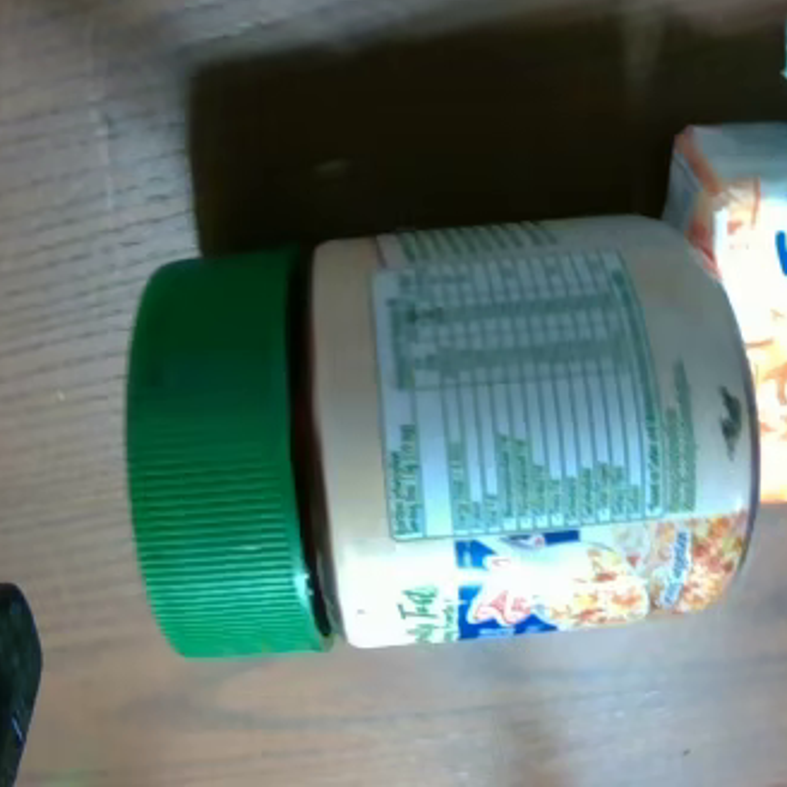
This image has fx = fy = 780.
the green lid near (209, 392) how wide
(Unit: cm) 2.2
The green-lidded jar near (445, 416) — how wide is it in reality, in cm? 8.2
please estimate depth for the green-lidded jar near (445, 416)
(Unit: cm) 10.0
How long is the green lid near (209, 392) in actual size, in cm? 5.8
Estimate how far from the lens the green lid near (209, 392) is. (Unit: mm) 104
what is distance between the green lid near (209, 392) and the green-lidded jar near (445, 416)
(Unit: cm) 3.1
